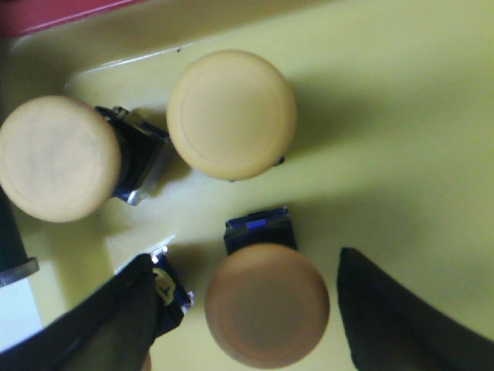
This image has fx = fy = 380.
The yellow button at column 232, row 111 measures 3.9 centimetres across.
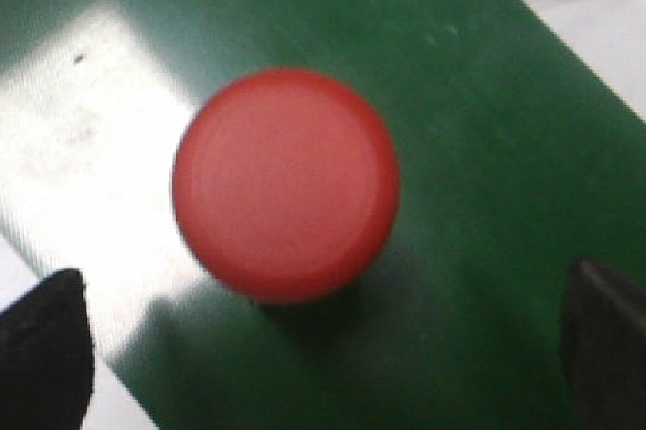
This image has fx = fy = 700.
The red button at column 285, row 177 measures 3.1 centimetres across.
